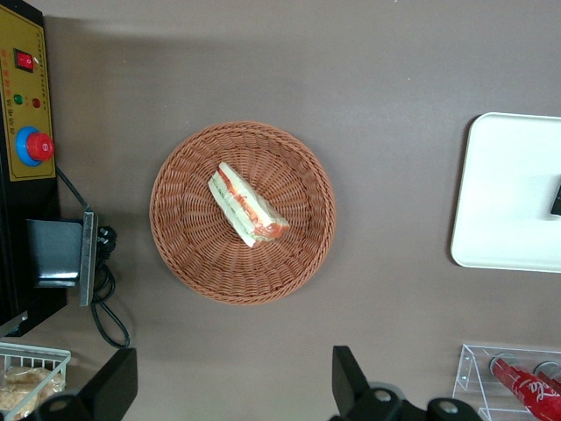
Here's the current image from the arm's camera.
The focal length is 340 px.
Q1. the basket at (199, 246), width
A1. 0.293 m.

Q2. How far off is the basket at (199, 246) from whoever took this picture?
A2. 0.586 m.

